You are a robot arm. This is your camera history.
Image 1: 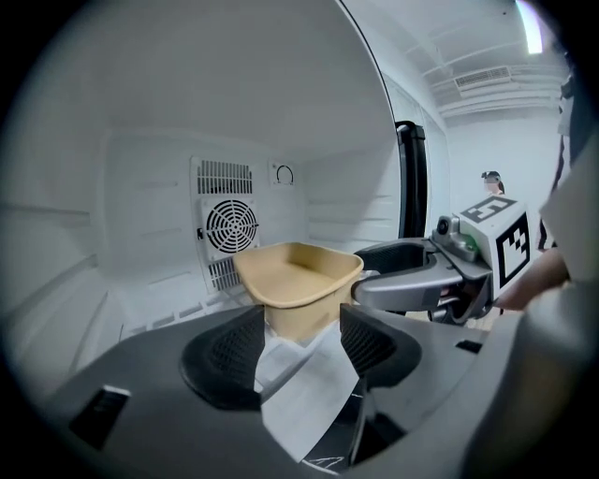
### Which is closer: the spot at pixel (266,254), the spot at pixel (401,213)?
spot at pixel (266,254)

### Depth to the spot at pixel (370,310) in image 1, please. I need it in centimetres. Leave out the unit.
7.6

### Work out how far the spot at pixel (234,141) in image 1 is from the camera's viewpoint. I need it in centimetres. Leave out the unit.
18.4

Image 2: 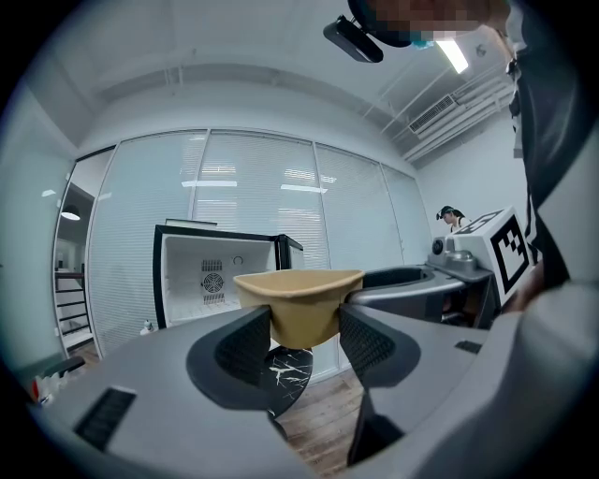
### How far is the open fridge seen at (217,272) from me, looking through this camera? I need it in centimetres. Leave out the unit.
55.5

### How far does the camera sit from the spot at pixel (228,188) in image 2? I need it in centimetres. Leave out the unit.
103.0

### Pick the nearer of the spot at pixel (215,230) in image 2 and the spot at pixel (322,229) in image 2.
spot at pixel (215,230) in image 2

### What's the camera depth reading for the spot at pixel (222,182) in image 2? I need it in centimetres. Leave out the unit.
102.1

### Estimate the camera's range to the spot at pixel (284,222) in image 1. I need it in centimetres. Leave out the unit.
29.8

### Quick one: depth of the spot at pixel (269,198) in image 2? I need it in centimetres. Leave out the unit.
113.2

